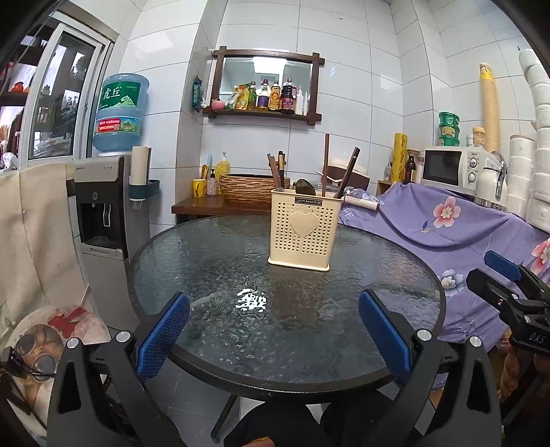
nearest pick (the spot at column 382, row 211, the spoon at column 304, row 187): spoon at column 304, row 187
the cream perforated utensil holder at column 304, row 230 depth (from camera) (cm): 41.5
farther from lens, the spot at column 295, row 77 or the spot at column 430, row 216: spot at column 295, row 77
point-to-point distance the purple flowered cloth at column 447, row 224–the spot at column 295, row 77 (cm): 129.1
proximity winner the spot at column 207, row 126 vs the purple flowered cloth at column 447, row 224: purple flowered cloth at column 447, row 224
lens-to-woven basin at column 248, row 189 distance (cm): 96.7
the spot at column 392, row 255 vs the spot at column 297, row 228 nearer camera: spot at column 297, row 228
